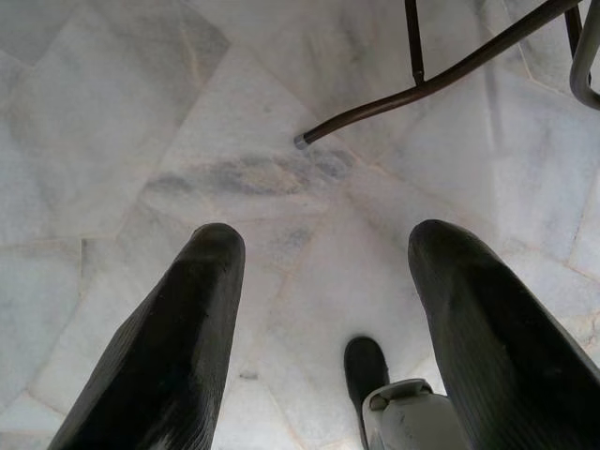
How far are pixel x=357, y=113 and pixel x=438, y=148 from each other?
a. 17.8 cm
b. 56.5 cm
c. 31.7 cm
a.
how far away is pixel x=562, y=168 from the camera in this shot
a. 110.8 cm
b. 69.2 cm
b.
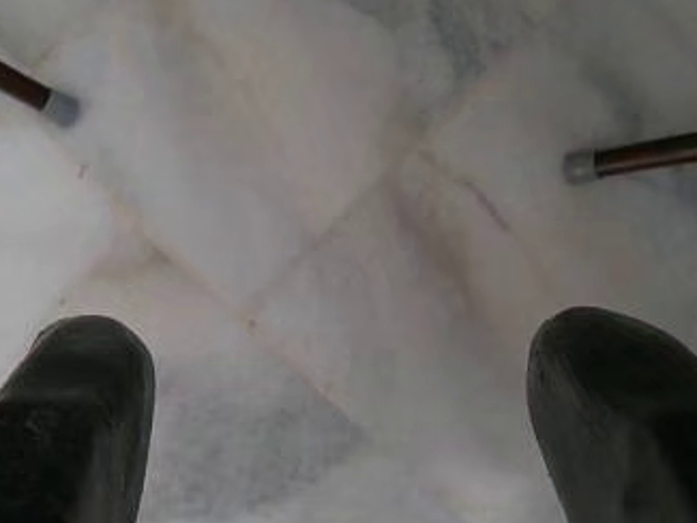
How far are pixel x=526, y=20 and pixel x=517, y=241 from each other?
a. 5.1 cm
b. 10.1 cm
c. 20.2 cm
c.
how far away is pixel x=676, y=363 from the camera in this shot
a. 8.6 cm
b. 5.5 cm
a.
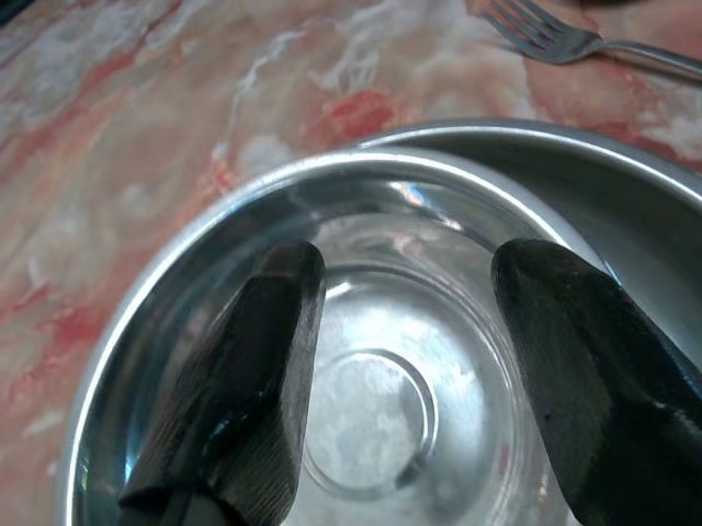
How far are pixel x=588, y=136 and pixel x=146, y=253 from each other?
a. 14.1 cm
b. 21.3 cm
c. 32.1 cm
b.
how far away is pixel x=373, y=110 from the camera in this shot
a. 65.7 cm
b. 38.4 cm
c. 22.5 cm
c.
